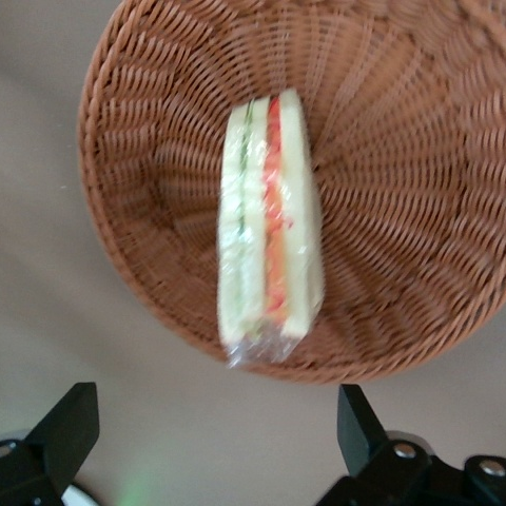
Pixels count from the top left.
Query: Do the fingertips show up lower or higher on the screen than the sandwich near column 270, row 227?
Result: lower
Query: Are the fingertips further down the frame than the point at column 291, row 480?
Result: no
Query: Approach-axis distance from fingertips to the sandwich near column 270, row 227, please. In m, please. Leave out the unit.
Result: 0.072
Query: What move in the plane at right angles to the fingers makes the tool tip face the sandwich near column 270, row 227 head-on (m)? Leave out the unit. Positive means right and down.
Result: (0.023, -0.058)
